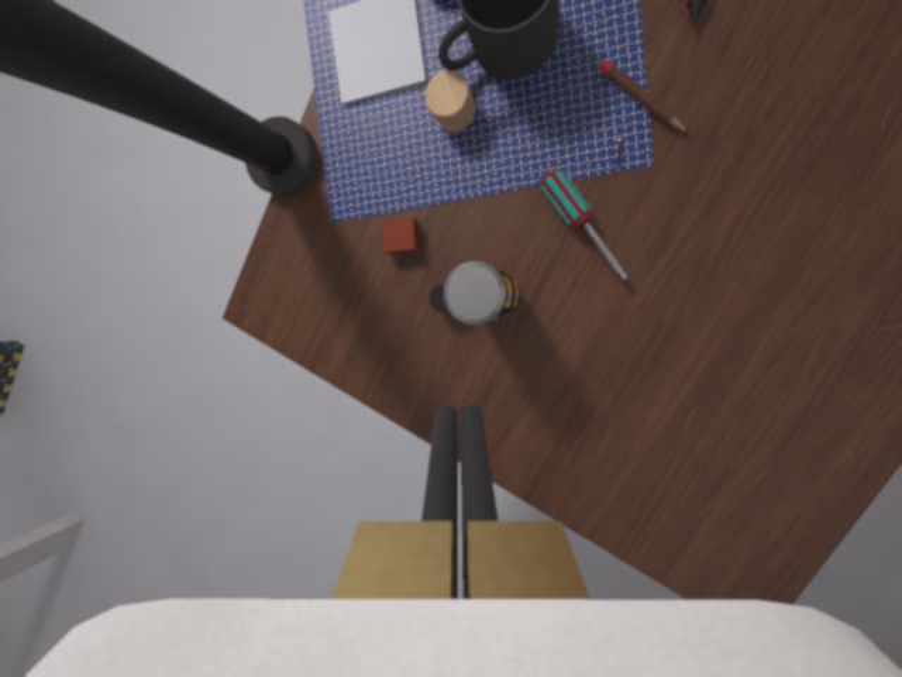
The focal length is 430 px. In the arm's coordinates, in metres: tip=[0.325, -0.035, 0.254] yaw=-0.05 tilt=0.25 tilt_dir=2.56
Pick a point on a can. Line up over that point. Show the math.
Can: at (479, 292)
Going straight down, the gripper lands at: (524, 340)
Error right in the picture ≈ -0.028 m
Error up in the picture ≈ 0.052 m
Picture right, in the arm's axes = (cos(yaw), sin(yaw)) = (cos(-0.05), sin(-0.05)) = (0.999, -0.050)
Picture up, in the arm's axes = (-sin(yaw), cos(yaw)) = (0.050, 0.999)
Move = error right × picture right + error up × picture up = -0.028 × (0.999, -0.050) + 0.052 × (0.050, 0.999) = (-0.025, 0.053) m
Target = tip + move = (0.325, -0.035) + (-0.025, 0.053) = (0.300, 0.018) m
Length of the move = √((-0.025)² + 0.053²) = 0.059 m
Lined up already (within 0.02 m)? 0.059 ≥ 0.02, so no
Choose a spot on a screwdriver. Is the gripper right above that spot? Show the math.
Screwdriver: at (577, 212)
Going straight down, the gripper lands at: (524, 340)
Error right in the picture ≈ 0.054 m
Error up in the picture ≈ 0.134 m
Picture right, in the arm's axes = (cos(yaw), sin(yaw)) = (cos(-0.05), sin(-0.05)) = (0.999, -0.050)
Picture up, in the arm's axes = (-sin(yaw), cos(yaw)) = (0.050, 0.999)
Move = error right × picture right + error up × picture up = 0.054 × (0.999, -0.050) + 0.134 × (0.050, 0.999) = (0.061, 0.131) m
Target = tip + move = (0.325, -0.035) + (0.061, 0.131) = (0.386, 0.096) m
Length of the move = √(0.061² + 0.131²) = 0.145 m
Lined up (within 0.02 m)? 0.145 ≥ 0.02, so no
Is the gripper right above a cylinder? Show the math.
Cylinder: at (439, 298)
Going straight down, the gripper lands at: (524, 340)
Error right in the picture ≈ -0.092 m
Error up in the picture ≈ 0.048 m
Picture right, in the arm's axes = (cos(yaw), sin(yaw)) = (cos(-0.05), sin(-0.05)) = (0.999, -0.050)
Picture up, in the arm's axes = (-sin(yaw), cos(yaw)) = (0.050, 0.999)
Move = error right × picture right + error up × picture up = -0.092 × (0.999, -0.050) + 0.048 × (0.050, 0.999) = (-0.090, 0.053) m
Target = tip + move = (0.325, -0.035) + (-0.090, 0.053) = (0.235, 0.018) m
Length of the move = √((-0.090)² + 0.053²) = 0.104 m
Lined up (within 0.02 m)? 0.104 ≥ 0.02, so no
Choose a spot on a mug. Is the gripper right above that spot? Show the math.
Mug: at (505, 45)
Going straight down, the gripper lands at: (524, 340)
Error right in the picture ≈ -0.014 m
Error up in the picture ≈ 0.282 m
Picture right, in the arm's axes = (cos(yaw), sin(yaw)) = (cos(-0.05), sin(-0.05)) = (0.999, -0.050)
Picture up, in the arm's axes = (-sin(yaw), cos(yaw)) = (0.050, 0.999)
Move = error right × picture right + error up × picture up = -0.014 × (0.999, -0.050) + 0.282 × (0.050, 0.999) = (0.000, 0.282) m
Target = tip + move = (0.325, -0.035) + (0.000, 0.282) = (0.325, 0.247) m
Length of the move = √(0.000² + 0.282²) = 0.282 m
Lined up (within 0.02 m)? 0.282 ≥ 0.02, so no
